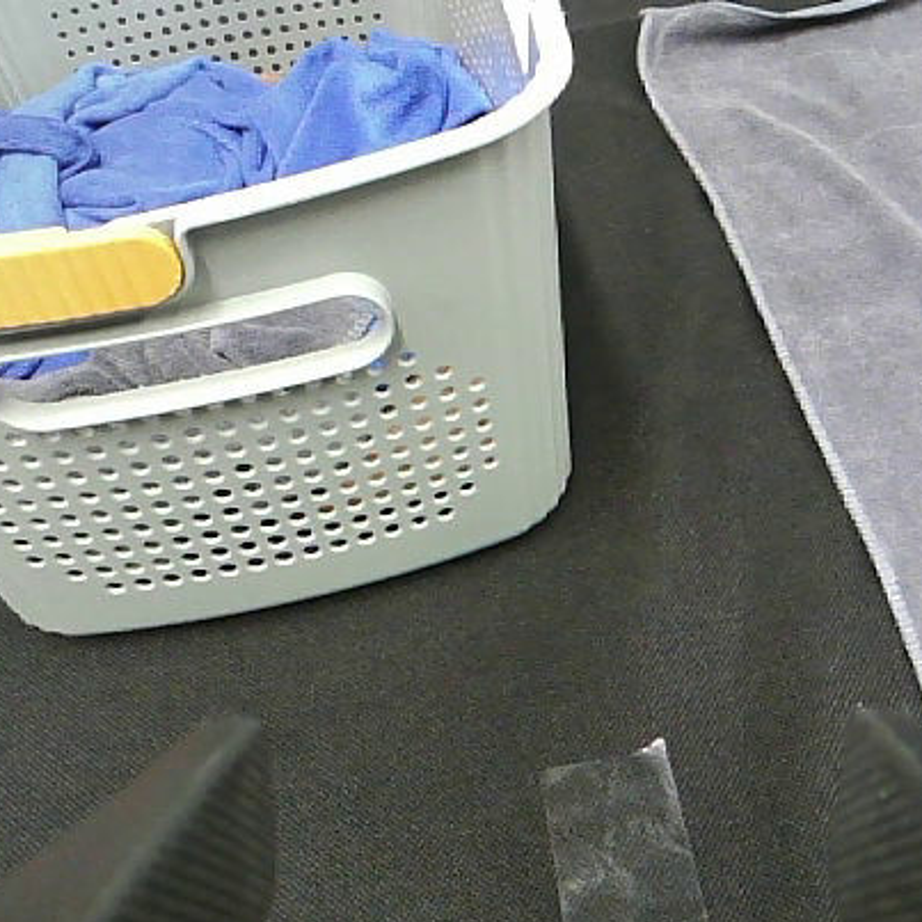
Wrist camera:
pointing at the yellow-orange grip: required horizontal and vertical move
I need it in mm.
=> left by 137, up by 19
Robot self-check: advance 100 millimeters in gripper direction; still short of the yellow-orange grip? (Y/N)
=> Y
